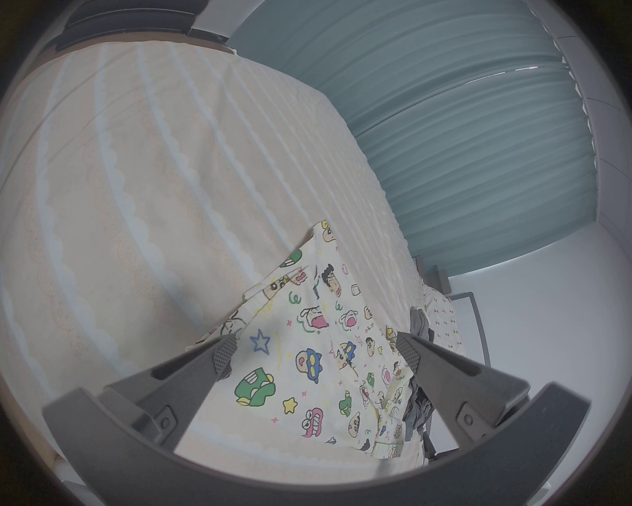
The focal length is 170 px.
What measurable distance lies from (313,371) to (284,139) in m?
0.432

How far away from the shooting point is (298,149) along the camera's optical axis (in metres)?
0.364

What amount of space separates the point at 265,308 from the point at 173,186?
0.164 meters

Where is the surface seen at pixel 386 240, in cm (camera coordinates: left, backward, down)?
(-31.6, -71.9, -5.5)

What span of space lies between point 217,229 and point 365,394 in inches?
15.38

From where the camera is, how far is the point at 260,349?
150 millimetres

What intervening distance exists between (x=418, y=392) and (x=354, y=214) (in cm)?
76.7

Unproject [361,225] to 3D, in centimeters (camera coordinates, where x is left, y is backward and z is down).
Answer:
(-14.6, -52.5, -8.5)

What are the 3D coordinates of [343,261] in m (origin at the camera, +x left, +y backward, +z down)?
(-0.062, -0.364, 0.019)

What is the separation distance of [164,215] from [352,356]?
1.182 feet

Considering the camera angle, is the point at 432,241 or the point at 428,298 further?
the point at 432,241

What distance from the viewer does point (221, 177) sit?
19.2 cm

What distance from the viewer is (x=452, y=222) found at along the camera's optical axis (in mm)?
1252

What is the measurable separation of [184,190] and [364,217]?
0.532 meters

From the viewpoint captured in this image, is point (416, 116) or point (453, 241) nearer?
point (416, 116)

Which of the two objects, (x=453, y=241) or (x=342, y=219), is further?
(x=453, y=241)

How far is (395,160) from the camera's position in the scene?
115.4 centimetres

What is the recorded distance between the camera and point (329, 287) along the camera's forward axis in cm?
29.7

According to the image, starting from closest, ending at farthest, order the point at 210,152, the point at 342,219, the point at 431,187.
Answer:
the point at 210,152 → the point at 342,219 → the point at 431,187

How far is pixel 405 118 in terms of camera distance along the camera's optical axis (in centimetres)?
94.1

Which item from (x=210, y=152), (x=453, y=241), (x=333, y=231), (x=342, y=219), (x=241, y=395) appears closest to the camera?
(x=241, y=395)

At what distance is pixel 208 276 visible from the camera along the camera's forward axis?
152mm

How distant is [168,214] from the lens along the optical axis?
0.436ft
